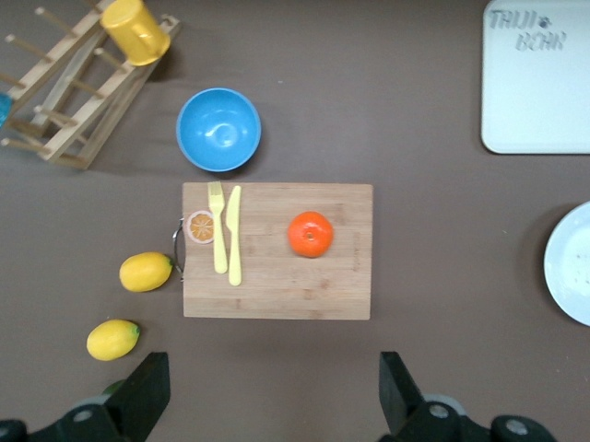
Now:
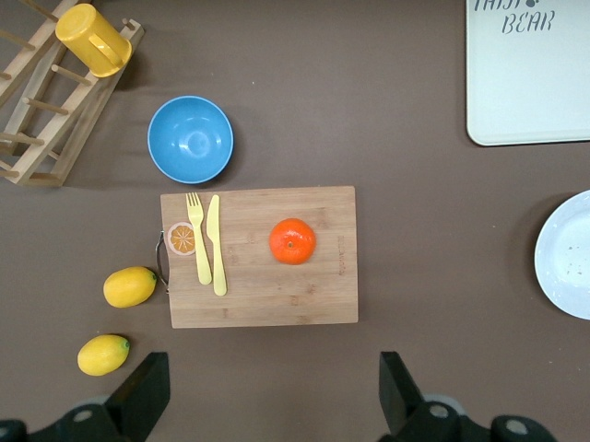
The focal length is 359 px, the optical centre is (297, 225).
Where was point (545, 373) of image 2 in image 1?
[553, 382]
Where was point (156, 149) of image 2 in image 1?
[183, 137]
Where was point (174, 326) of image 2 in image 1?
[186, 314]
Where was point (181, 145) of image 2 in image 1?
[207, 135]
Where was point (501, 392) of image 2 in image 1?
[508, 399]
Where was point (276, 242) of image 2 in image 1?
[295, 233]
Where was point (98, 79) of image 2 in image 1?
[134, 68]
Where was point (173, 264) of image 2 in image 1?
[190, 252]
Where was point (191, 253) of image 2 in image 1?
[209, 242]
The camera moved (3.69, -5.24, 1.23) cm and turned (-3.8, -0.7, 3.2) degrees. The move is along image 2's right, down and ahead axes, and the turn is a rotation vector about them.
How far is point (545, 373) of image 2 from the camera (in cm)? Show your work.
Same point in image 1: (553, 382)
Lens distortion: small
With the camera's turn undone = (553, 382) rotated by (3.8, 0.7, -3.2) degrees = (561, 341)
Parallax in y = 341 - 373 = -32 px
Pixels from centre = 341 - 225 = 116 px
Depth = (focal length · move down - pixels from centre · move ahead) / parallax = (359 · (-5.24) - 116 · 1.23) / (-32) = (-1881.16 - 142.68) / (-32) = -2023.84 / (-32) = 63.2 cm
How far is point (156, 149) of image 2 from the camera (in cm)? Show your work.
Same point in image 1: (183, 137)
Lens distortion: small
With the camera's turn undone = (183, 137) rotated by (3.8, 0.7, -3.2) degrees = (180, 118)
Parallax in y = 118 - 149 = -31 px
Pixels from centre = 118 - 225 = -107 px
Depth = (focal length · move down - pixels from centre · move ahead) / parallax = (359 · (-5.24) - (-107) · 1.23) / (-31) = (-1881.16 - (-131.61)) / (-31) = -1749.55 / (-31) = 56.4 cm
